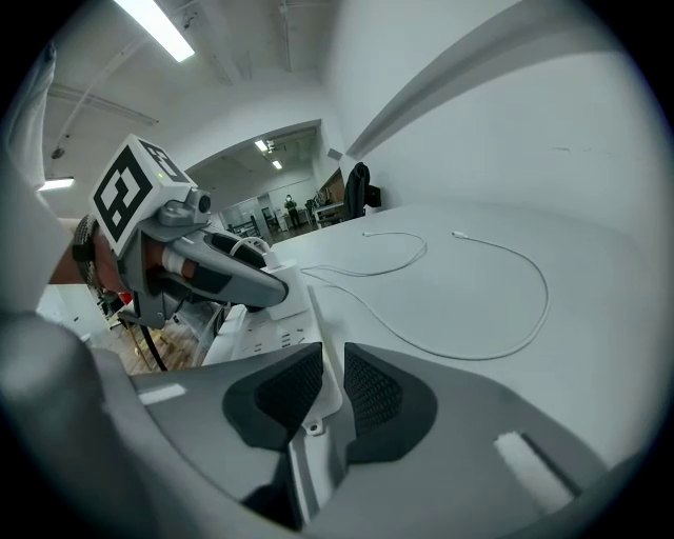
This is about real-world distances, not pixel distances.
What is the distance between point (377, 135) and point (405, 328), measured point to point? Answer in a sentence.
The distance is about 77 inches.
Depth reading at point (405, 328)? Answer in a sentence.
Point (405, 328) sits about 6 inches away.
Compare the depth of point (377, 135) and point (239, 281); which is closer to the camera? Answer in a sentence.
Point (239, 281) is nearer the lens.
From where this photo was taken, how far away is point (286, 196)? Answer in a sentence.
I'd estimate 189 inches.
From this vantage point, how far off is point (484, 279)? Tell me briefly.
About 6 inches from the camera.
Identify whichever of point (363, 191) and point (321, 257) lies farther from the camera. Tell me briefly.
Looks like point (363, 191).
